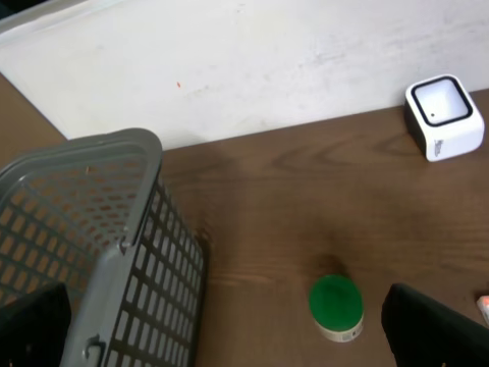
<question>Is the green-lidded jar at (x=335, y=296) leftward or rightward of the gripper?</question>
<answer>right</answer>
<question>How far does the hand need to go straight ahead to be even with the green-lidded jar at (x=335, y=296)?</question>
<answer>about 0.241 metres</answer>
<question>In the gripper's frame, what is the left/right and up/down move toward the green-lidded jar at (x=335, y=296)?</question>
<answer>right 0.142 metres / down 0.238 metres</answer>
